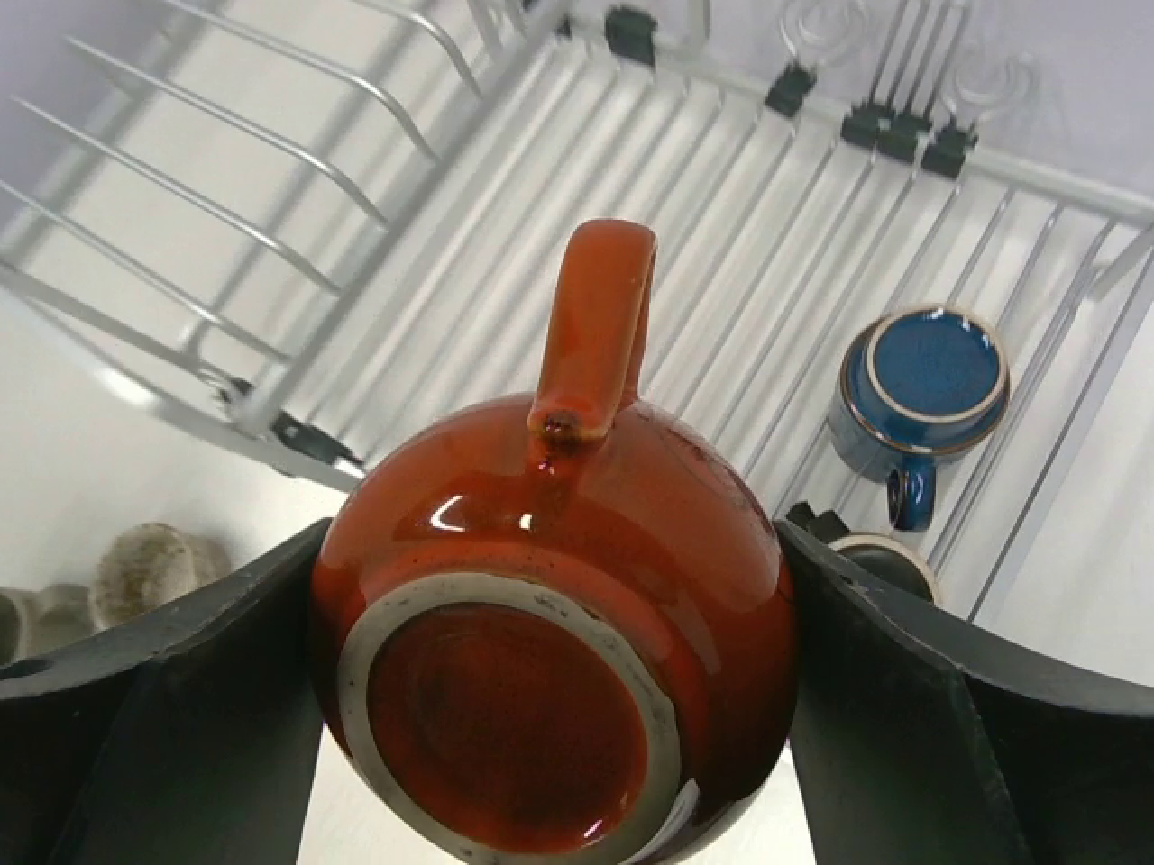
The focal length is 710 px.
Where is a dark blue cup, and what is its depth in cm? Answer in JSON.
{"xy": [924, 382], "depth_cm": 27.0}
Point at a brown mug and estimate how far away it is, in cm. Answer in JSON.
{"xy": [554, 638], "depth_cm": 9.0}
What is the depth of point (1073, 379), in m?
0.376
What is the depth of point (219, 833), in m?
0.088
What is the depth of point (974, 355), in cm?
26.7
